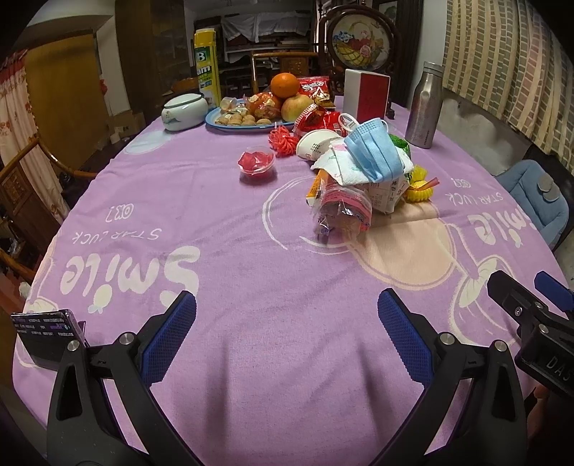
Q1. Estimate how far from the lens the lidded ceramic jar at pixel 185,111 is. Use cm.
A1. Roughly 47.4 centimeters.

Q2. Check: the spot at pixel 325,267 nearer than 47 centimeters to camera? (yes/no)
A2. Yes.

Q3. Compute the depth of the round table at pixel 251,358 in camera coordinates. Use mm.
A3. Roughly 151 millimeters.

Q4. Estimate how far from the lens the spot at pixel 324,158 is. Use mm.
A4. Roughly 235 millimeters.

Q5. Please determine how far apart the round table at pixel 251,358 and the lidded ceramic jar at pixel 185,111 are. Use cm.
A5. Roughly 57.5 centimeters.

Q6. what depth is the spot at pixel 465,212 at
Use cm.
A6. Roughly 26.7 centimeters.

